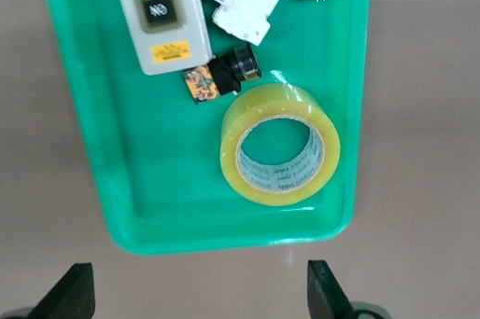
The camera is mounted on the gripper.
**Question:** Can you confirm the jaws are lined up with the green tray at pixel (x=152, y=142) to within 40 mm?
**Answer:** Nope

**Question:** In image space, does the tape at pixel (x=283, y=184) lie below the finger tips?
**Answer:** Nope

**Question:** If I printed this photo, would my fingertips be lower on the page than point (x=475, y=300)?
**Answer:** Nope

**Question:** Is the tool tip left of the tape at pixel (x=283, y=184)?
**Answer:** Yep

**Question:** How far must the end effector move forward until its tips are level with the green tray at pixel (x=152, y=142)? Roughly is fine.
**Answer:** About 22 cm

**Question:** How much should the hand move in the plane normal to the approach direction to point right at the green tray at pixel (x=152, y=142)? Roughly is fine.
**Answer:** 7 cm left; 3 cm up

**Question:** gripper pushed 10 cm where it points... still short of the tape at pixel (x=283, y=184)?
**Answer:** Yep

